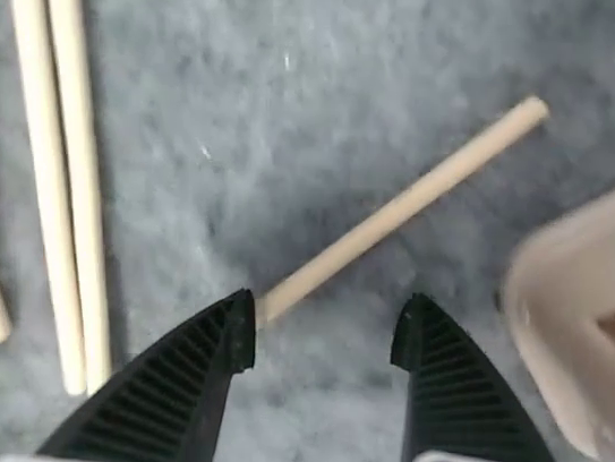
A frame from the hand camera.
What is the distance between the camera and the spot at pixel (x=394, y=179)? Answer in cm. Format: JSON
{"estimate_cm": 11.5}

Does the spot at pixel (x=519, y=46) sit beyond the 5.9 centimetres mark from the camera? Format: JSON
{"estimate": true}

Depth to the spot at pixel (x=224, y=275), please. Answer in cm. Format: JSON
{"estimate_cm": 12.2}

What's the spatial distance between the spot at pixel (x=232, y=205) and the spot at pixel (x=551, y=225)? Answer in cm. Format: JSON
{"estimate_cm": 7.3}

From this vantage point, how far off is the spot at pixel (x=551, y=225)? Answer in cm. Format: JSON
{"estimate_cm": 11.9}

